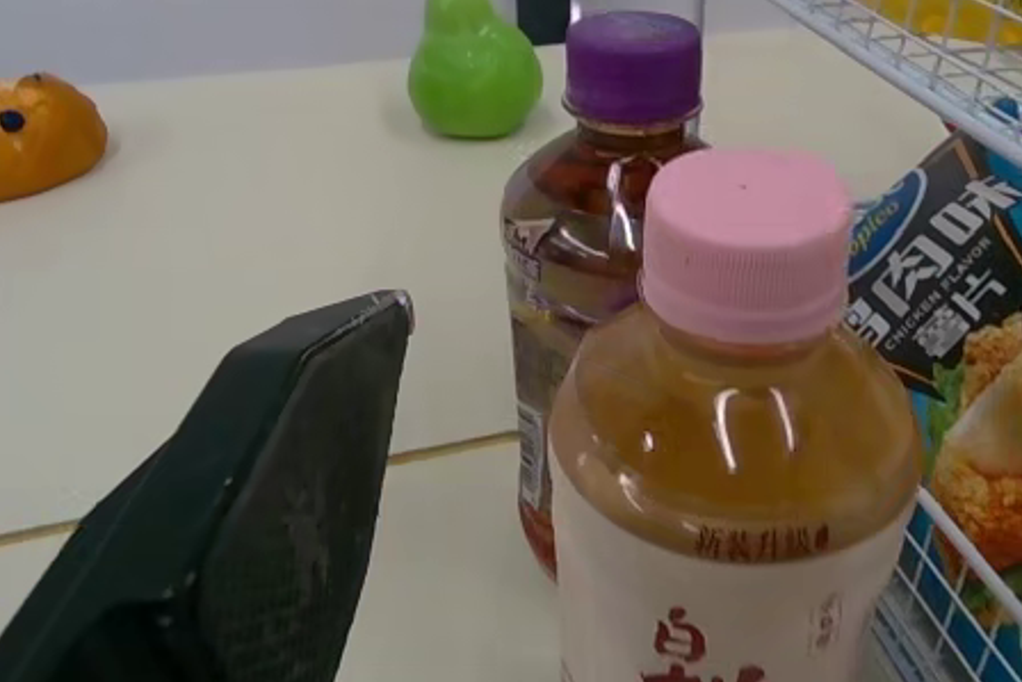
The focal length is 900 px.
### Which is farther from the spot the photo was taken from, the green pear at (473, 67) or the purple-capped bottle at (576, 197)?
the green pear

### Q: distance between the cap at (747, 226) and the green pear at (473, 67) in cm?
38.8 centimetres

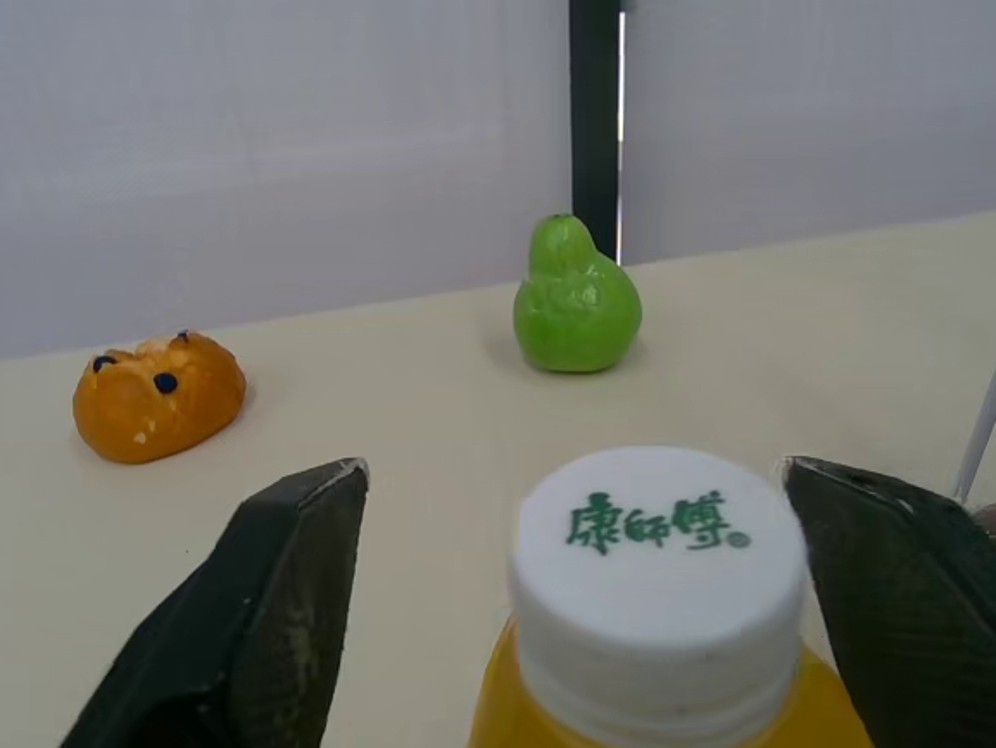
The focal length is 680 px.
### Which is farther from the spot the photo was taken from, the yellow bottle at (655, 698) or the green pear at (579, 310)?
the green pear

### Q: distance between the yellow bottle at (655, 698) and the green pear at (579, 310) in cm?
31.6 centimetres

